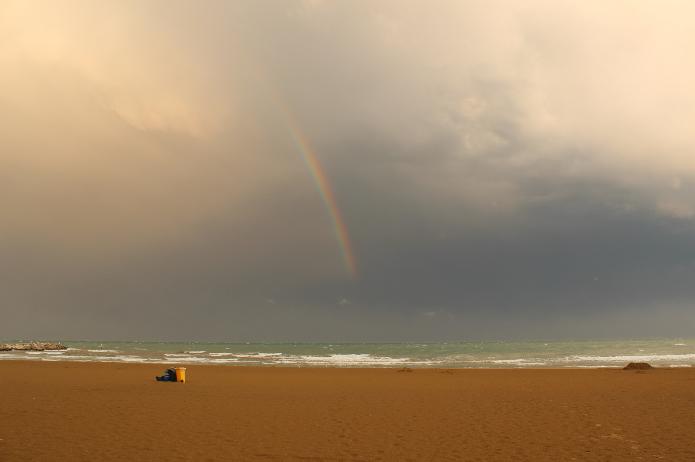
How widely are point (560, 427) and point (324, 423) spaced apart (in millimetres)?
6663

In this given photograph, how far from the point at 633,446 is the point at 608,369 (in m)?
24.3

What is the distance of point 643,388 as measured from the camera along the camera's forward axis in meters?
18.5

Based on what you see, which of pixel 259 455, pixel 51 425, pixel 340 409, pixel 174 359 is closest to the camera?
pixel 259 455

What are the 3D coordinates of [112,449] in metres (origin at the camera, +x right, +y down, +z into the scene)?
(-5.13, 4.78, 8.59)

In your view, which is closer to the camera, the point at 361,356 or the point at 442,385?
the point at 442,385

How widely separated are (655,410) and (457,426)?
749cm

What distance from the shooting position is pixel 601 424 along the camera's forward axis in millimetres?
11336

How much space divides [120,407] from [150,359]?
128ft

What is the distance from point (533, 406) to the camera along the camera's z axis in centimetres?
1437

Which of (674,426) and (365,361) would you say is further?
(365,361)

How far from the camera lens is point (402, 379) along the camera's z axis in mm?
23969

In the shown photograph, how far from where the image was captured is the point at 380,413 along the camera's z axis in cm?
1333

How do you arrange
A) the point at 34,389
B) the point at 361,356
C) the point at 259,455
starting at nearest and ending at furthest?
the point at 259,455 → the point at 34,389 → the point at 361,356

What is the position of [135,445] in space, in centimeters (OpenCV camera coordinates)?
(-483, 489, 893)

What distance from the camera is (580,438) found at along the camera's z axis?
32.4 ft

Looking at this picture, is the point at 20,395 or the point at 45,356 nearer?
the point at 20,395

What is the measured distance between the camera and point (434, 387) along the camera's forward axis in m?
20.2

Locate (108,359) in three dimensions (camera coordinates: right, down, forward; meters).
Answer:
(-27.66, 14.83, 45.47)

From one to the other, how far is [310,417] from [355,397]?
188 inches

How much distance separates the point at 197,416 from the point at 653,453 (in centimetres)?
1209

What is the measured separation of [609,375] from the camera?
24.8 meters

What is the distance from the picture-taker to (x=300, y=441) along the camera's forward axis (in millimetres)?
9555
